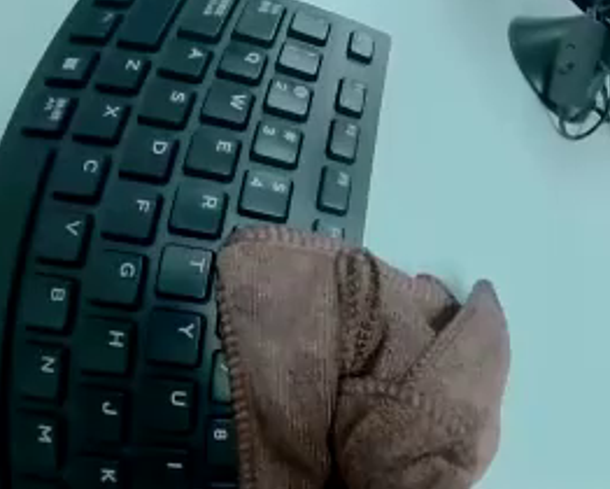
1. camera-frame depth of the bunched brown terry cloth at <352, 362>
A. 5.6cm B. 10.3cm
B
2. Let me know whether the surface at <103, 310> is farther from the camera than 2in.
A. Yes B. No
A
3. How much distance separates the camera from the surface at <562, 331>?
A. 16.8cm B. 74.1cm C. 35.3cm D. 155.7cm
A
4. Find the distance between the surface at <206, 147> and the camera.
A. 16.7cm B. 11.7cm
B
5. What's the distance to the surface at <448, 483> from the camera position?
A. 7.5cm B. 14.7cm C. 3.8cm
A
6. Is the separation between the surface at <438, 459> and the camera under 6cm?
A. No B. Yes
A
